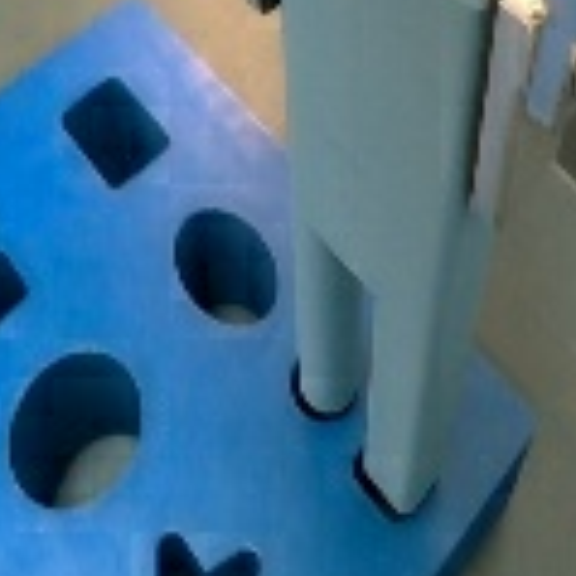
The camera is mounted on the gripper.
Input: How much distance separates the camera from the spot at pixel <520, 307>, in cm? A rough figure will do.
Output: 32cm
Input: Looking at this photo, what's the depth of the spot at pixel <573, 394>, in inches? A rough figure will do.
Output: 12in
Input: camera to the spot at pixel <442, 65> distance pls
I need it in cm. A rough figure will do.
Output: 11cm
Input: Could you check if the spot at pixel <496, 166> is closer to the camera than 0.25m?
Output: yes
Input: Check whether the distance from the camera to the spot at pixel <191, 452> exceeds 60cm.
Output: no
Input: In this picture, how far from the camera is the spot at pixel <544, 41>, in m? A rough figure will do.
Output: 0.10m
